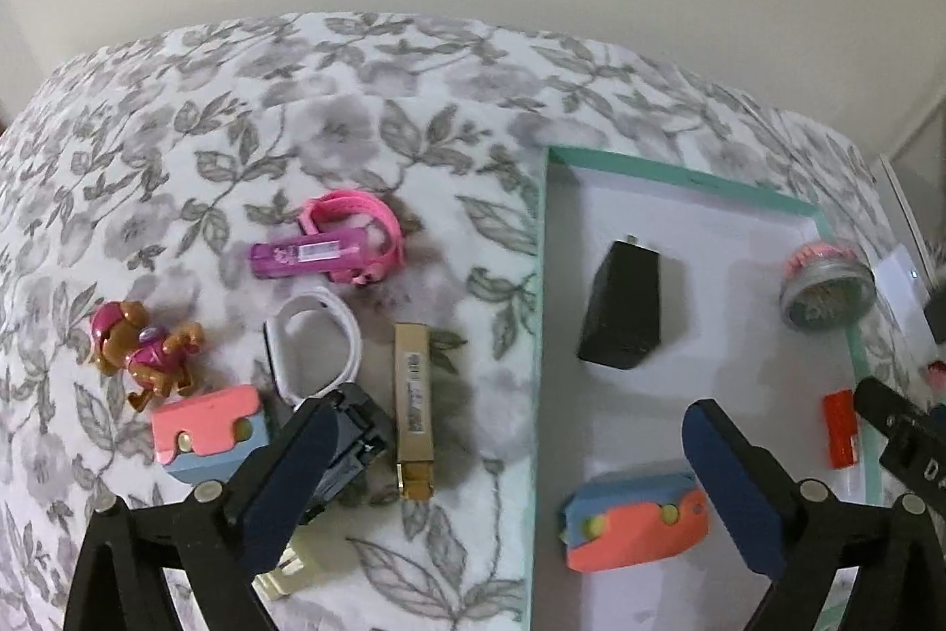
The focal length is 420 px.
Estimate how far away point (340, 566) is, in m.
0.151
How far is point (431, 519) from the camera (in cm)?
16.9
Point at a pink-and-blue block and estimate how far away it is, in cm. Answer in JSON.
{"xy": [635, 525], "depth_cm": 15.6}
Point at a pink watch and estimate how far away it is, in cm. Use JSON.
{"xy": [389, 222], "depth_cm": 22.3}
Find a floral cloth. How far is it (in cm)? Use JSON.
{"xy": [305, 123], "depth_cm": 26.2}
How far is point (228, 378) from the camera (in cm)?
18.2
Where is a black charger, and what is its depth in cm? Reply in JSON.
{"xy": [622, 310], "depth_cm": 18.1}
